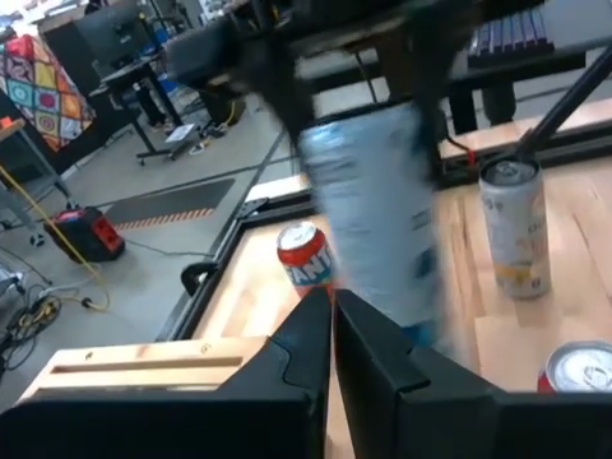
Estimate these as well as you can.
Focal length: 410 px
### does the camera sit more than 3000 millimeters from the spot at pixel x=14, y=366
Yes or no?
no

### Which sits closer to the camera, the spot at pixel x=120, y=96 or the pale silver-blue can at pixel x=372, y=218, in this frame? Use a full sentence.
In the comparison between the spot at pixel x=120, y=96 and the pale silver-blue can at pixel x=372, y=218, the closer to the camera is the pale silver-blue can at pixel x=372, y=218.

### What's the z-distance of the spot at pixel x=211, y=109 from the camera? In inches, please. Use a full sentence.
The spot at pixel x=211, y=109 is at a depth of 176.6 inches.

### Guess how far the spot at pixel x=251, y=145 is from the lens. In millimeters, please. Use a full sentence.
The estimated depth of the spot at pixel x=251, y=145 from the camera is 3760 millimeters.

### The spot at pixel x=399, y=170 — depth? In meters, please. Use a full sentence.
The range from the camera to the spot at pixel x=399, y=170 is 0.189 meters.

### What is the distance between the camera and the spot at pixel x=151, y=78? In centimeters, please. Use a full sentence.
The z-distance from the camera to the spot at pixel x=151, y=78 is 433.9 centimeters.

